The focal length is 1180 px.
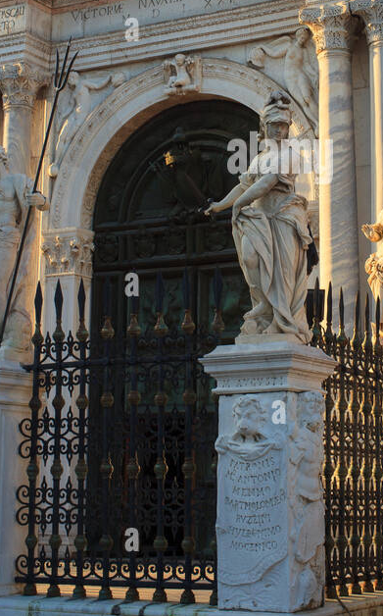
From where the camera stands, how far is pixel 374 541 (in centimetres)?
814

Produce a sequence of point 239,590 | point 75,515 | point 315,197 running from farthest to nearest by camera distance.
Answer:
point 315,197
point 75,515
point 239,590

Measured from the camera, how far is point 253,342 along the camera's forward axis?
22.4ft

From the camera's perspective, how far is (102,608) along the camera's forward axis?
725 centimetres

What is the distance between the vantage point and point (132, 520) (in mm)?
7517

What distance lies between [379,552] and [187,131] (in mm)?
6006

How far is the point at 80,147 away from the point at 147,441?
20.1ft

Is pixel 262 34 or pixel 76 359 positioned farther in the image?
pixel 262 34

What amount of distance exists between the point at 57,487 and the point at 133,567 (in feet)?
2.26

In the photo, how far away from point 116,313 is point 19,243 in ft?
15.6

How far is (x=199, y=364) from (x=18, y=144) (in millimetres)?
6305

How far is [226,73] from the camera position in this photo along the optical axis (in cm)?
1227

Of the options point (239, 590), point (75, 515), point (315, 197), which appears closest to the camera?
point (239, 590)

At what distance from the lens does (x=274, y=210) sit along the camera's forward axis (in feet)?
22.6

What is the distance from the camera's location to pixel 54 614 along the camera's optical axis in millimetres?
7418

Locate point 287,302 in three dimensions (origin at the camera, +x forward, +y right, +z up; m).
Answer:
(6.87, 0.56, 0.03)

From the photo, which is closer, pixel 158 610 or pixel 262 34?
pixel 158 610

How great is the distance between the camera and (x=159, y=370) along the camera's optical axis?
745 centimetres

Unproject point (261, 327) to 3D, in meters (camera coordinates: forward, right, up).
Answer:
(6.94, 0.41, -0.11)

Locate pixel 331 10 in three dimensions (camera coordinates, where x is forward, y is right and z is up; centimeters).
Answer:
(1126, 136, 290)

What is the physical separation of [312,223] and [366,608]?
16.1ft

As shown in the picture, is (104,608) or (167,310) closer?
(104,608)

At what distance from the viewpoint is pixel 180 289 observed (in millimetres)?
12528
